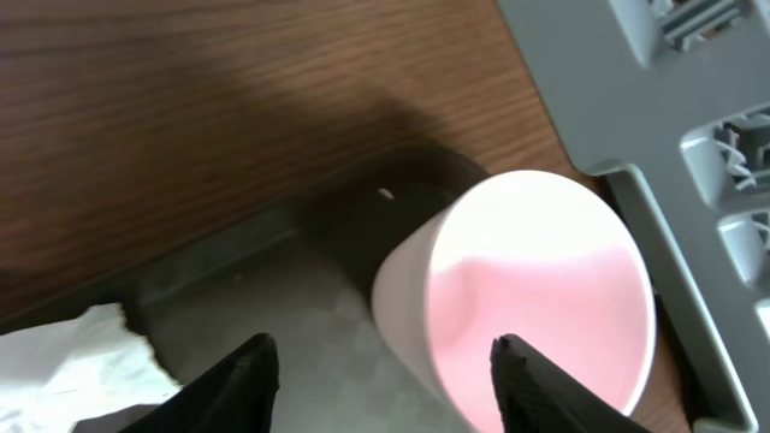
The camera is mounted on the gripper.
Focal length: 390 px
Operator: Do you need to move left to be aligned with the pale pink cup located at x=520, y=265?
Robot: Nope
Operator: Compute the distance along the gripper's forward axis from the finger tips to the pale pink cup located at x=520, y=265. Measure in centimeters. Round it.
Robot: Approximately 6 centimeters.
